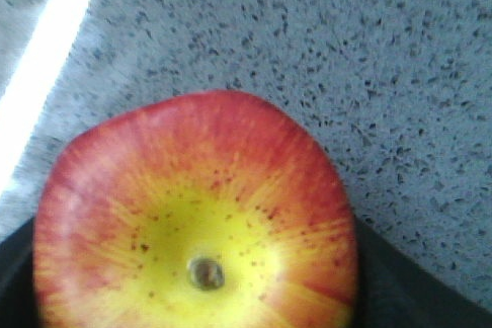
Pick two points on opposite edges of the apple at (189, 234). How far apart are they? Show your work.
Physical span ≈ 6.2 cm
Opposite edges: (34, 234), (353, 234)
Apparent span = 353 − 34 = 319 px
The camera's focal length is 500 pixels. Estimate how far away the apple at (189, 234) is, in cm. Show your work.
Depth = focal length × physical span / apparent span = 500 × 6.2 / 319 = 9.7 cm
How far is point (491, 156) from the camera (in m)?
0.167
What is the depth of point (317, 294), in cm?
9.2
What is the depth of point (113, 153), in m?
0.098
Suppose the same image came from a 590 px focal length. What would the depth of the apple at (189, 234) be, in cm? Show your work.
Depth = focal length × physical span / apparent span = 590 × 6.2 / 319 = 11.5 cm
